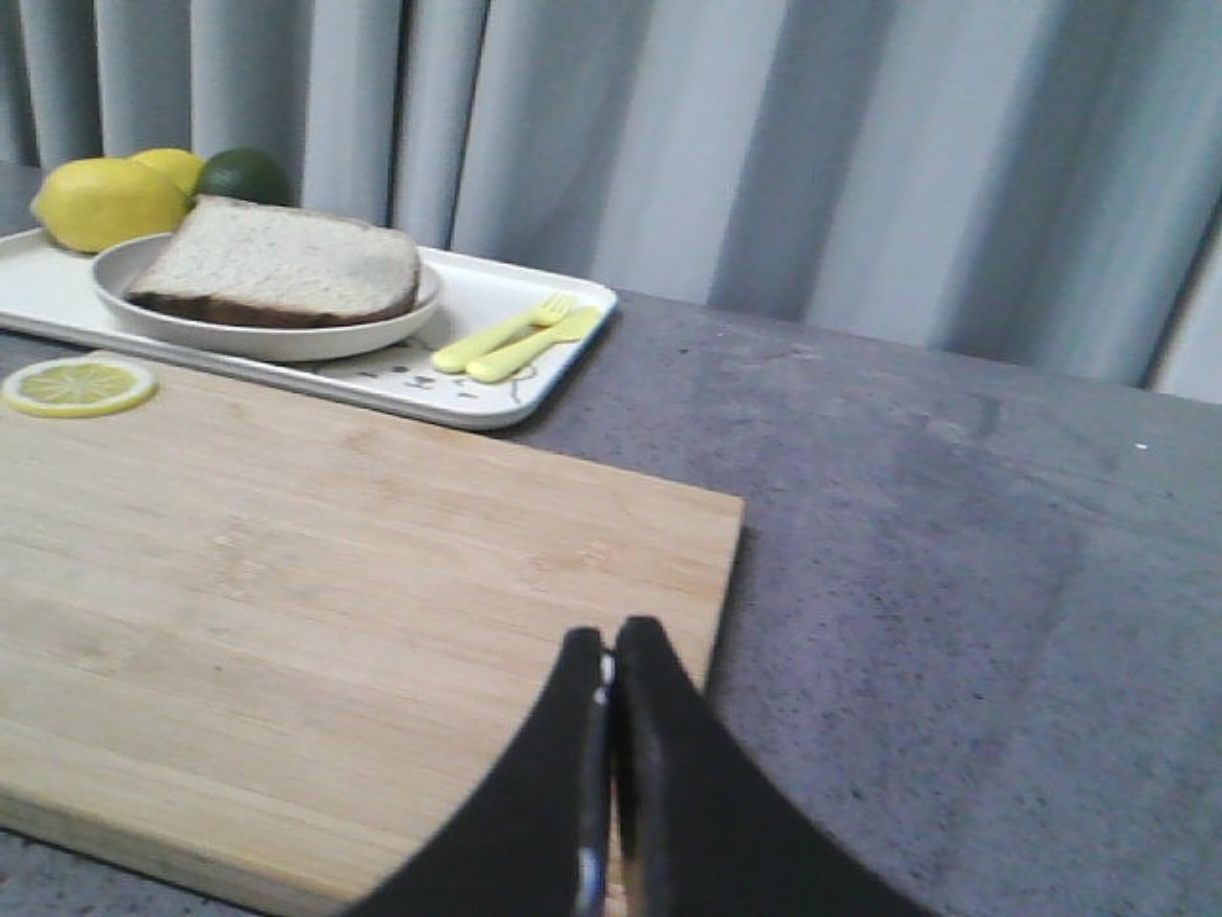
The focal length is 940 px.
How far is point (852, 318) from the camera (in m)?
0.77
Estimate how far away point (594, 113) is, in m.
0.76
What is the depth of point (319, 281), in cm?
52.1
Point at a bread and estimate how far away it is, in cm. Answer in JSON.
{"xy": [256, 266], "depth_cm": 52.2}
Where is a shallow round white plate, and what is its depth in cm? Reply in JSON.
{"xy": [281, 344], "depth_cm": 48.8}
